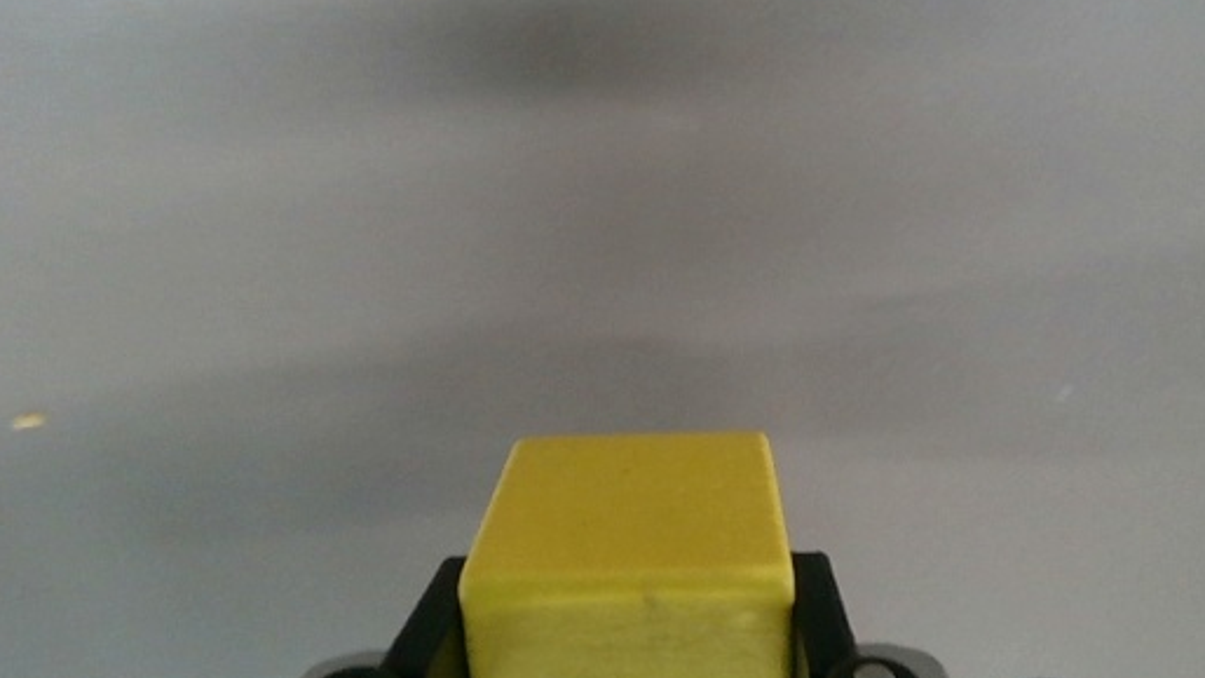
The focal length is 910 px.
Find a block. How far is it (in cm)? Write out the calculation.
Location: (629, 568)
Edges: (465, 628), (788, 628)
Apparent span = 788 - 465 = 323 px
Actual span: about 4.7 cm
Distance = focal length * actual span / apparent span = 910 * 4.7 / 323 = 13.2 cm
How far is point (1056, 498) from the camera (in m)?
0.261
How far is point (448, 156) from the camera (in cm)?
23.8
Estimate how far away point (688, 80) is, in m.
0.226
